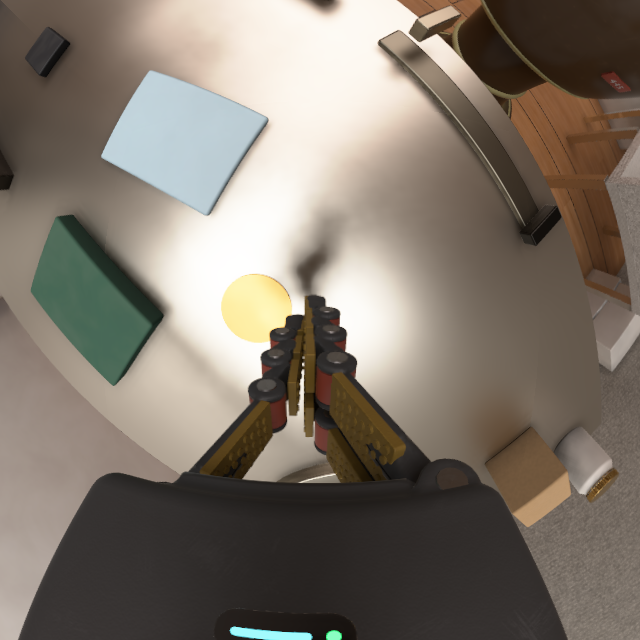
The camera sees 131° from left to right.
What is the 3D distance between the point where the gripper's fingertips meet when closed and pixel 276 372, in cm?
5.4

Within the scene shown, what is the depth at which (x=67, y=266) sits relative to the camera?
0.18 meters

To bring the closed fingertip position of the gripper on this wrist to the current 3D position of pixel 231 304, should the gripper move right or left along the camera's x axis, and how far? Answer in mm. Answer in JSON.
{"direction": "left", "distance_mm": 64}

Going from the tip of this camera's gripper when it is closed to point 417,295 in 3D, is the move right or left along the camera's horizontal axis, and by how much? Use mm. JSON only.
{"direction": "right", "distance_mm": 92}

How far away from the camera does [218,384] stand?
0.835 feet

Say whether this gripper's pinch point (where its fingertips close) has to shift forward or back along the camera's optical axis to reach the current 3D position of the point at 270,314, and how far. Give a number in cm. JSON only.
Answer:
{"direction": "forward", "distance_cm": 5.8}

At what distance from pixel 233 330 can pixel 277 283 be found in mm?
57

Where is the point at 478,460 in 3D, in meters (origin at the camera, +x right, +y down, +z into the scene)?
(0.227, 0.201, 0.320)

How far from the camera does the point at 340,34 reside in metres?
0.14

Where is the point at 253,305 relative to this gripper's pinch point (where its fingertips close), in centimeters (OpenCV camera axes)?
(-4.5, -2.3, 5.5)

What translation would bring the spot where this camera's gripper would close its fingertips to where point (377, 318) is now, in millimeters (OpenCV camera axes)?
(58, -12, 66)

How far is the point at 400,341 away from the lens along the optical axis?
0.798 ft

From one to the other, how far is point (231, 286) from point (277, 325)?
50 mm

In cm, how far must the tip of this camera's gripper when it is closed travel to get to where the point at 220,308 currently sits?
9.7

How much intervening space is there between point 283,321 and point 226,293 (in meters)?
0.05

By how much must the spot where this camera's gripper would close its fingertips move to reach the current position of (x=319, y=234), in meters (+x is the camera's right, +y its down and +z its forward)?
(0.009, -0.077, 0.039)

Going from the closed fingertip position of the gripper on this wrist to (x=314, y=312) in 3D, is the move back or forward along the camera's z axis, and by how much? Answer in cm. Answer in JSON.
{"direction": "back", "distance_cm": 2.2}

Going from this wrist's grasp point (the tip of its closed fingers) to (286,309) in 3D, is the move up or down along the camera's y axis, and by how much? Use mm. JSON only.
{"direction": "up", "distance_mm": 20}

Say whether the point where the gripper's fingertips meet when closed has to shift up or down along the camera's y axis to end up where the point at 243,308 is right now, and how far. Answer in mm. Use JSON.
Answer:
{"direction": "up", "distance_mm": 20}

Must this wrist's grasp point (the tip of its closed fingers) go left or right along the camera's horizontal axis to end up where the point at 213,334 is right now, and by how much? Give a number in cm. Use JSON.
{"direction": "left", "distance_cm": 8.5}
